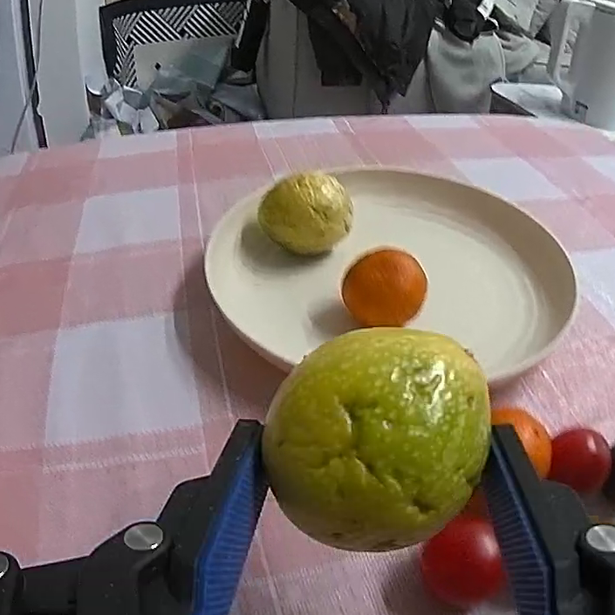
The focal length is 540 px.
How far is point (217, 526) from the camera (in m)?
0.085
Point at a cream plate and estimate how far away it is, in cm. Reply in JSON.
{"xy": [502, 285], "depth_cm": 30.7}
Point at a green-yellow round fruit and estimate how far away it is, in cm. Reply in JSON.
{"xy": [377, 434], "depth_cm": 9.9}
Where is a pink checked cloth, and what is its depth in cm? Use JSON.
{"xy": [42, 364], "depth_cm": 22.9}
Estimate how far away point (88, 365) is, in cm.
23.3
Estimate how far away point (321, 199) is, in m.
0.285
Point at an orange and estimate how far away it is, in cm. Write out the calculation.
Location: (386, 285)
Edge pixels: (341, 287), (427, 287)
Span in the image = 427 - 341 = 86 px
True span ~ 4.0 cm
Depth = focal length * true span / span in the image = 540 * 4.0 / 86 = 25.1 cm
